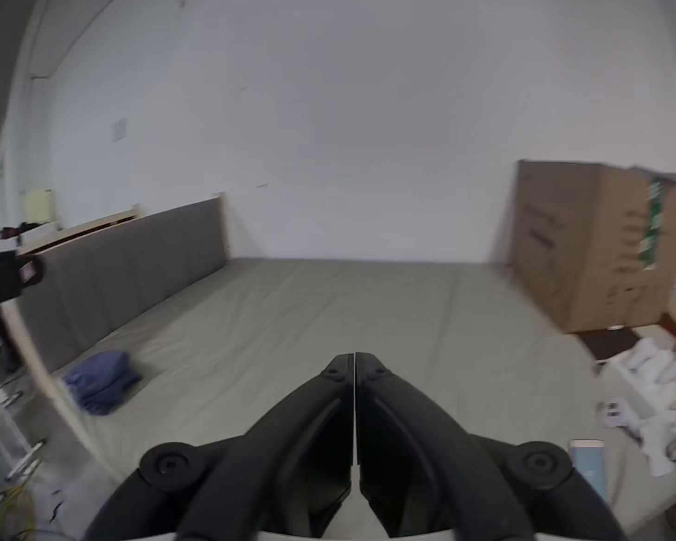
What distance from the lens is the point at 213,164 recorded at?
1309mm

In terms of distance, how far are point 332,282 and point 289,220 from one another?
1.492ft

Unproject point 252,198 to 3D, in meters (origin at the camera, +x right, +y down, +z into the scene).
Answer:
(-0.459, -0.376, 1.329)

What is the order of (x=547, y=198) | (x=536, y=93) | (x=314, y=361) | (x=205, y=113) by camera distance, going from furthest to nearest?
(x=205, y=113) → (x=536, y=93) → (x=547, y=198) → (x=314, y=361)

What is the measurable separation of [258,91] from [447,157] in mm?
994

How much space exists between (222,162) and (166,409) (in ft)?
4.124

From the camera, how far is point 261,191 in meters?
1.302

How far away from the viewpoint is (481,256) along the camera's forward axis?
114.3 cm

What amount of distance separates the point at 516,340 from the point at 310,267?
0.925 meters

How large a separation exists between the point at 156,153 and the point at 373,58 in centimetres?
148.1

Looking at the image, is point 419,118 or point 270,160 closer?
point 419,118

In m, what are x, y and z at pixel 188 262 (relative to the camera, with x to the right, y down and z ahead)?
(-0.705, -0.027, 1.122)

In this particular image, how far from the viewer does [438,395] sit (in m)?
0.491

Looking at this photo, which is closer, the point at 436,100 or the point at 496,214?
the point at 436,100

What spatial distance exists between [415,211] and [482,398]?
879mm

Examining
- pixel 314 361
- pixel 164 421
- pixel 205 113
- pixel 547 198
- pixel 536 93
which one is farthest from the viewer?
pixel 205 113

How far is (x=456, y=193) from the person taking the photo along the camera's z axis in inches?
42.05

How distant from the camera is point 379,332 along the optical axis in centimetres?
72.9

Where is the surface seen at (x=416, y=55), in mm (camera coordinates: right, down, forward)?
(339, -942, 865)

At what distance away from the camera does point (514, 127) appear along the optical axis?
2.859 feet

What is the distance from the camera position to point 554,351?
52.8cm

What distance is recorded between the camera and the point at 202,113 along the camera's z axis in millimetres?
1211
